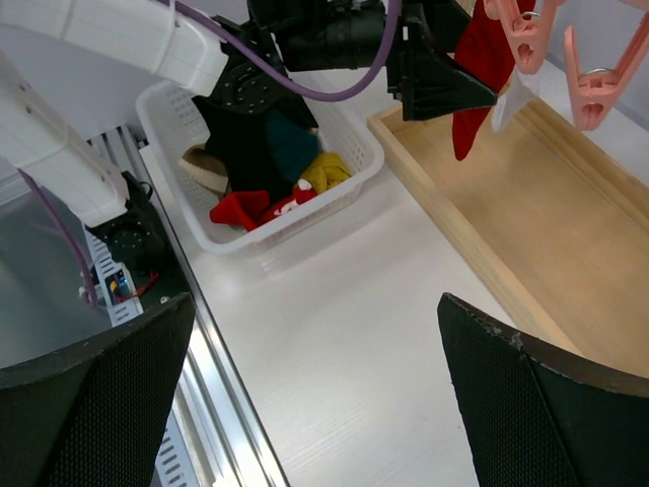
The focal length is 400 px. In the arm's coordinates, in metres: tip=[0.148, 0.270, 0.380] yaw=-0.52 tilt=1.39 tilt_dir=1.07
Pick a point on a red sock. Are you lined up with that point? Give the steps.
Red sock: pixel (483, 53)
Where the gripper would land if it went straight down: (350, 418)
Offset right in the picture ≈ 0.139 m
Offset up in the picture ≈ 0.274 m
Picture right, in the arm's axes = (cos(yaw), sin(yaw)) = (cos(-0.52), sin(-0.52)) = (0.868, -0.497)
Picture up, in the arm's axes = (-sin(yaw), cos(yaw)) = (0.497, 0.868)
Move = offset right × picture right + offset up × picture up = 0.139 × (0.868, -0.497) + 0.274 × (0.497, 0.868) = (0.257, 0.169) m
Target = tip + move = (0.148, 0.270) + (0.257, 0.169) = (0.405, 0.439) m
Distance to move = √(0.257² + 0.169²) = 0.308 m
Lined up (within 0.02 m)? 0.308 ≥ 0.02, so no
